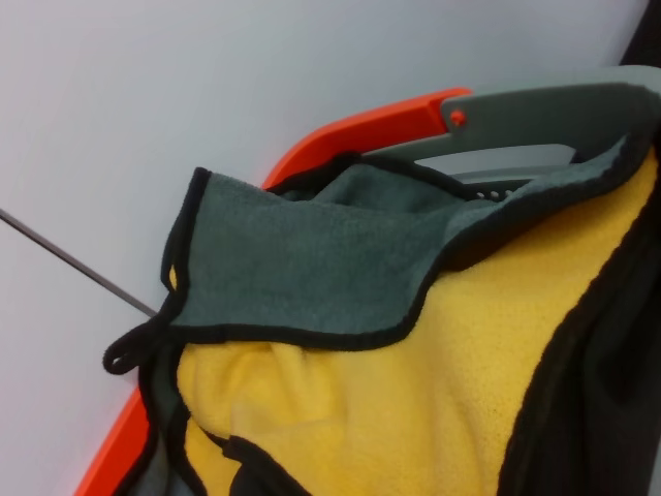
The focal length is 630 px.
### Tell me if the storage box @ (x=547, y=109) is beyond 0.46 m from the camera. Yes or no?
no

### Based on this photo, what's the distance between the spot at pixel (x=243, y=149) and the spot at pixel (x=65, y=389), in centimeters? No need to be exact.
16 cm

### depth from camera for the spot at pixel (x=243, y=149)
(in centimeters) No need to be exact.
37 cm

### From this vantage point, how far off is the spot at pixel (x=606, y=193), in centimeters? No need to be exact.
21 cm

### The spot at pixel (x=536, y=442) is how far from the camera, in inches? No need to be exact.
8 in

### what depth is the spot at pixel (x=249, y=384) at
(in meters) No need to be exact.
0.32 m

